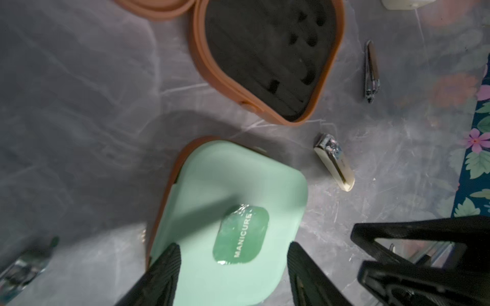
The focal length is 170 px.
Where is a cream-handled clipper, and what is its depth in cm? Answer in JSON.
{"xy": [327, 149], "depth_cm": 16.7}
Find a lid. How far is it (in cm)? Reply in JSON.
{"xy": [155, 10], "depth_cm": 8.7}
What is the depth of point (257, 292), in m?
0.135
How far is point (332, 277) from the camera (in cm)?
23.2
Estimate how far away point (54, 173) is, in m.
0.086
